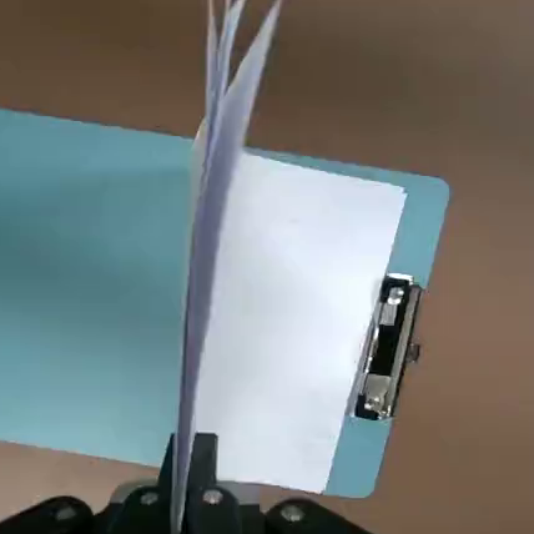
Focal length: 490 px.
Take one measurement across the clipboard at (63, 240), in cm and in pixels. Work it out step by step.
Real span: about 21.9 cm
Edges: (51, 447), (71, 122)
Apparent span = sqrt((71 - 51)^2 + (447 - 122)^2) = 326 px
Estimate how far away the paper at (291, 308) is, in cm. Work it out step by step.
Real span: about 21.2 cm
Edges: (254, 482), (321, 172)
Apparent span = sqrt((321 - 254)^2 + (482 - 172)^2) = 317 px
Distance from the camera = focal length * real span / apparent span = 490 * 21.2 / 317 = 32.8 cm
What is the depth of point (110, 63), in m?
0.29
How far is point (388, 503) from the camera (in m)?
0.34
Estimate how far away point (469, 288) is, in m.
0.31
